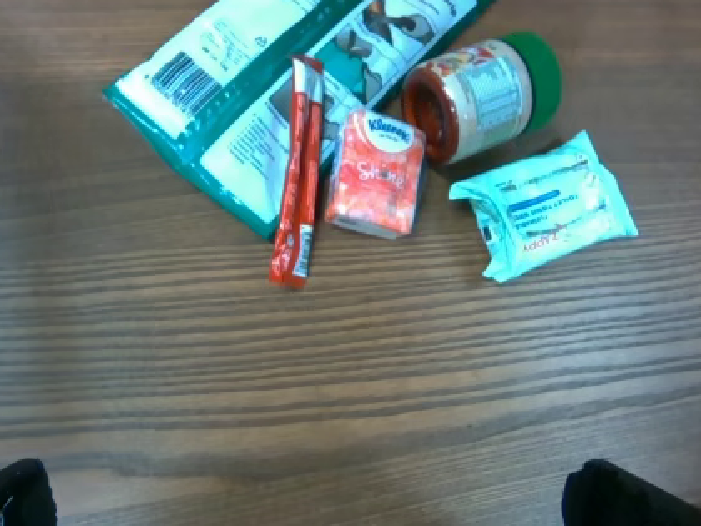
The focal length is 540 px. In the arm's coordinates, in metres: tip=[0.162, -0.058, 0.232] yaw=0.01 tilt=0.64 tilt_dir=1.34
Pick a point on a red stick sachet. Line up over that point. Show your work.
Red stick sachet: pixel (291, 254)
Spot straight below the gripper: (245, 413)
Gap right in the image: about 0.025 m
Gap up in the image: about 0.098 m
Image right, in the arm's axes = (cos(yaw), sin(yaw)) = (cos(0.01), sin(0.01)) = (1.000, 0.010)
Image up, in the arm's axes = (-sin(yaw), cos(yaw)) = (-0.010, 1.000)
Move = gap right * image right + gap up * image up = 0.025 * (1.000, 0.010) + 0.098 * (-0.010, 1.000) = (0.024, 0.098) m
Target = tip + move = (0.162, -0.058) + (0.024, 0.098) = (0.186, 0.040) m
Length of the move = sqrt(0.024^2 + 0.098^2) = 0.101 m
Lined up before the move (within 0.02 m)? 0.101 >= 0.02, so no
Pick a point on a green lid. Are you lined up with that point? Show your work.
Green lid: pixel (528, 44)
Spot straight below the gripper: (245, 413)
Gap right in the image: about 0.168 m
Gap up in the image: about 0.231 m
Image right, in the arm's axes = (cos(yaw), sin(yaw)) = (cos(0.01), sin(0.01)) = (1.000, 0.010)
Image up, in the arm's axes = (-sin(yaw), cos(yaw)) = (-0.010, 1.000)
Move = gap right * image right + gap up * image up = 0.168 * (1.000, 0.010) + 0.231 * (-0.010, 1.000) = (0.166, 0.233) m
Target = tip + move = (0.162, -0.058) + (0.166, 0.233) = (0.328, 0.175) m
Length of the move = sqrt(0.166^2 + 0.233^2) = 0.286 m
Lined up (within 0.02 m)? 0.286 >= 0.02, so no
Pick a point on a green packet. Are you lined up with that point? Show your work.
Green packet: pixel (202, 97)
Spot straight below the gripper: (245, 413)
Gap right in the image: about -0.033 m
Gap up in the image: about 0.197 m
Image right, in the arm's axes = (cos(yaw), sin(yaw)) = (cos(0.01), sin(0.01)) = (1.000, 0.010)
Image up, in the arm's axes = (-sin(yaw), cos(yaw)) = (-0.010, 1.000)
Move = gap right * image right + gap up * image up = -0.033 * (1.000, 0.010) + 0.197 * (-0.010, 1.000) = (-0.035, 0.197) m
Target = tip + move = (0.162, -0.058) + (-0.035, 0.197) = (0.127, 0.139) m
Length of the move = sqrt((-0.035)^2 + 0.197^2) = 0.200 m
Lined up (within 0.02 m)? 0.200 >= 0.02, so no
